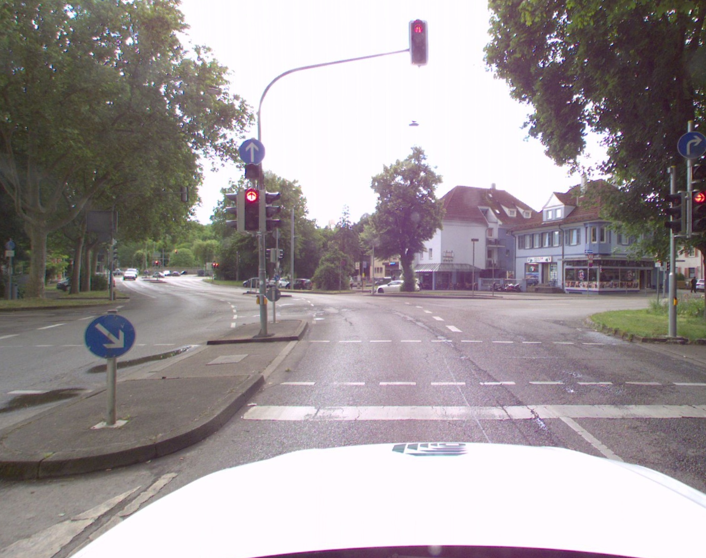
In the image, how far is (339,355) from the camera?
8.60m

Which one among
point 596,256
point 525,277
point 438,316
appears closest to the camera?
point 438,316

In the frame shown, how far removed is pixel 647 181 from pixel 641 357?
697 cm

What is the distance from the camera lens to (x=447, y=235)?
5562 centimetres

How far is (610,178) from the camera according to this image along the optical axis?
15920 millimetres

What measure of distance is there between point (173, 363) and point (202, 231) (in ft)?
167

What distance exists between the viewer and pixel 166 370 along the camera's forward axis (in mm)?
7954

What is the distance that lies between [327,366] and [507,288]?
42663 millimetres

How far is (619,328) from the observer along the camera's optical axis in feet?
36.1

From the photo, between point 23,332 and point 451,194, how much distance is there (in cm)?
5268

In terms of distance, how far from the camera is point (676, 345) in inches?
347

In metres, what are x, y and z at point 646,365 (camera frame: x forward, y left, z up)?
(7.10, -5.06, -1.47)

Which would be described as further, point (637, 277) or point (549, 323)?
point (637, 277)

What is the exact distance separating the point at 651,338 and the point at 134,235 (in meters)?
66.3

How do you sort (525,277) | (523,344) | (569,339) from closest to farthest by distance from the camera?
(523,344) < (569,339) < (525,277)

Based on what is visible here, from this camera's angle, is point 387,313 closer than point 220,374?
No

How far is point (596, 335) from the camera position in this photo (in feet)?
36.1

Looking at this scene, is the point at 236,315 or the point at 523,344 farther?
the point at 236,315

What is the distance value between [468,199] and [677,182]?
49.9 meters

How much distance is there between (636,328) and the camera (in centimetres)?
1106

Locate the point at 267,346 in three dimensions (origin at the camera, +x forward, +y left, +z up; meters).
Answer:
(9.89, 1.71, -1.39)

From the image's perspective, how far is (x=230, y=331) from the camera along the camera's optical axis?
1255 centimetres

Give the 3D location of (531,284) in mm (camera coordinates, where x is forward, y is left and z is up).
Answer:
(49115, -20661, -691)
